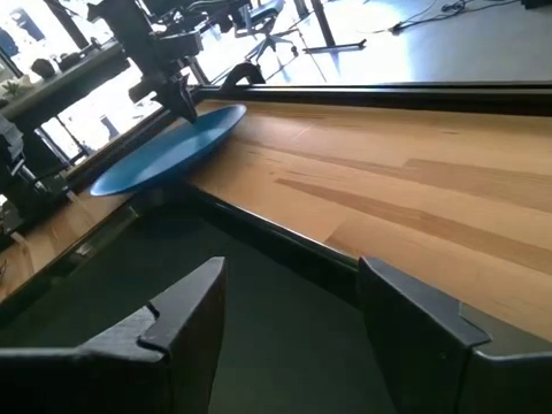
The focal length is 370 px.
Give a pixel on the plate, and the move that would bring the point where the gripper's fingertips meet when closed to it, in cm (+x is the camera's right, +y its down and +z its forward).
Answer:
(168,150), offset (-18.4, -11.3, 49.8)

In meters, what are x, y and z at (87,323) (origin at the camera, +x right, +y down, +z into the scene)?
(-0.179, 0.111, 0.345)

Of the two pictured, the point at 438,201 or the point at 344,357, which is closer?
the point at 344,357

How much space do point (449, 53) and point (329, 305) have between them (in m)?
2.720

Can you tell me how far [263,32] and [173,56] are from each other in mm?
3508

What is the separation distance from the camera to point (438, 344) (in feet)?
0.220

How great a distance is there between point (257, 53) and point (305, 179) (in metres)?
3.562

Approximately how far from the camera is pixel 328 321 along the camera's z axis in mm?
240

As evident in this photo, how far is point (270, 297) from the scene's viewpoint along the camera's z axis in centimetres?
27.5

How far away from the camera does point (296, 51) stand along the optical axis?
12.237 ft

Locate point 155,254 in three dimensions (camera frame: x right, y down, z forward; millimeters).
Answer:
(-127, 50, 387)

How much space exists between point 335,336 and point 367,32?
3726 mm

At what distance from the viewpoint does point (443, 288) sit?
224 mm

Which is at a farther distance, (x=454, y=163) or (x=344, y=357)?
(x=454, y=163)

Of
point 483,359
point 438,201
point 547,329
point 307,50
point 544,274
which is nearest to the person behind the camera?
point 483,359

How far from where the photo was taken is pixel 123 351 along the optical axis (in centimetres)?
5.5

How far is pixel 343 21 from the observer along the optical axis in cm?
405.5

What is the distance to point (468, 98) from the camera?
34.1 cm
